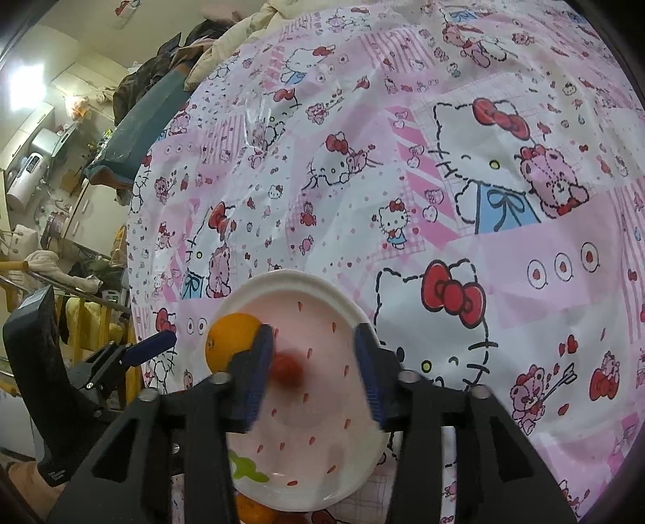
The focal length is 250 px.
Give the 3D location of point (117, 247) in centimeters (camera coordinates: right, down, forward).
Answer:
(-159.6, -17.1, 157.7)

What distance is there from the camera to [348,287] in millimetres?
182

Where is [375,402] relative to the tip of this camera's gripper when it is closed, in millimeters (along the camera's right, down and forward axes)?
(20, 8, -57)

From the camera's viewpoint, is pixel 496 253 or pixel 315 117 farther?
pixel 315 117

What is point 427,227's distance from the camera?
0.512 ft

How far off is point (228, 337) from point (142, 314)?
0.332m

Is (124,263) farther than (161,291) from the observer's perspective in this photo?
Yes

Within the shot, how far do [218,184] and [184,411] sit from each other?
1.121ft

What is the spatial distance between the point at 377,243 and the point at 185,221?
30.4cm

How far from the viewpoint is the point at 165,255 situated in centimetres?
33.6

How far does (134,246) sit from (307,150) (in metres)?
0.376

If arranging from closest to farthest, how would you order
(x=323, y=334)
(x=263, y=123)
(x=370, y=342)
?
(x=370, y=342), (x=323, y=334), (x=263, y=123)

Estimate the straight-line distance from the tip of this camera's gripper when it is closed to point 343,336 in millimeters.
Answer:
48

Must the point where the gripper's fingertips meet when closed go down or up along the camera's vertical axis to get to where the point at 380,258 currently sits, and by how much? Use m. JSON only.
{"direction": "up", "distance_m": 0.044}

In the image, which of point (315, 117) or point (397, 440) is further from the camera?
point (315, 117)

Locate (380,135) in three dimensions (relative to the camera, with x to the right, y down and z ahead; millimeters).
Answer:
(65, -126, 206)

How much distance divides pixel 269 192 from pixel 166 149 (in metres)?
0.308

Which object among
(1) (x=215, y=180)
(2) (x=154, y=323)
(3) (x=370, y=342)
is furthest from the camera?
(1) (x=215, y=180)

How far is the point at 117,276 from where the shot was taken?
172.5cm

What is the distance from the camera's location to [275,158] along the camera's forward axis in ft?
0.856

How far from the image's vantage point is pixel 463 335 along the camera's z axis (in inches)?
4.73

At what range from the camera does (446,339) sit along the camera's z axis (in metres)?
0.127

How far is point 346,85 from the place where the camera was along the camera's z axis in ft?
0.805

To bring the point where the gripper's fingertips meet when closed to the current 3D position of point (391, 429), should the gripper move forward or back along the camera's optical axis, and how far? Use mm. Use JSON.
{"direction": "back", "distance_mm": 65}

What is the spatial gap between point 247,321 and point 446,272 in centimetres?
14.7

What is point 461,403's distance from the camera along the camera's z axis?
0.208 feet

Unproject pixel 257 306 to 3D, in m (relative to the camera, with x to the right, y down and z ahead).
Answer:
(-0.049, 0.034, 0.218)
